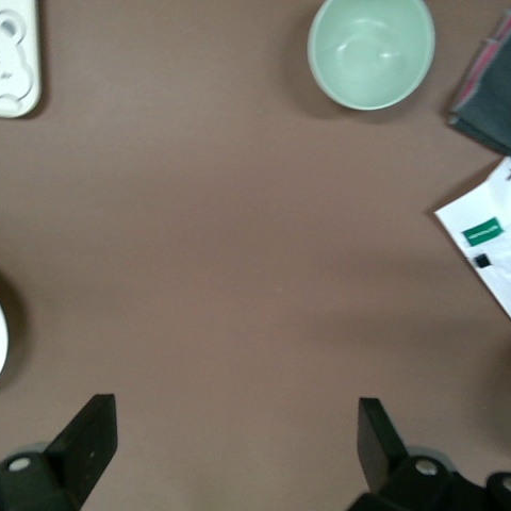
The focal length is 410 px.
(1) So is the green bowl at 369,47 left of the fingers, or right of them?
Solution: For the green bowl at 369,47, it's right.
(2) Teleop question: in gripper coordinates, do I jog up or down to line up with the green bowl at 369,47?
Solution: Move up.
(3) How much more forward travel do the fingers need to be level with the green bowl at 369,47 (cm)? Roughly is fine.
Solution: That'd be 31 cm.
